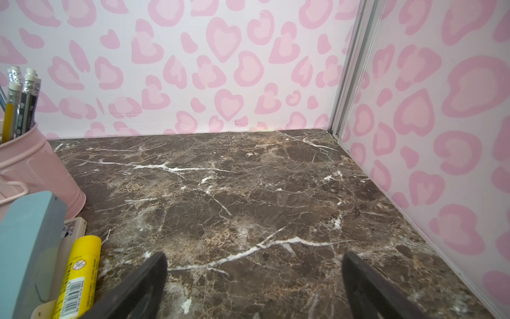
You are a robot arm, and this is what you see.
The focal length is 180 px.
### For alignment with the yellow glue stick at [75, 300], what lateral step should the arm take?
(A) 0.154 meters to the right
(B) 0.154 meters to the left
B

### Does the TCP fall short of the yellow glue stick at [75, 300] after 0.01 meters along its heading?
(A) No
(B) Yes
B

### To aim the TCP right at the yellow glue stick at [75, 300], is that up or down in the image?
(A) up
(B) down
B

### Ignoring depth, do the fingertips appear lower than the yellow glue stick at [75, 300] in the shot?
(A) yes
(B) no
B

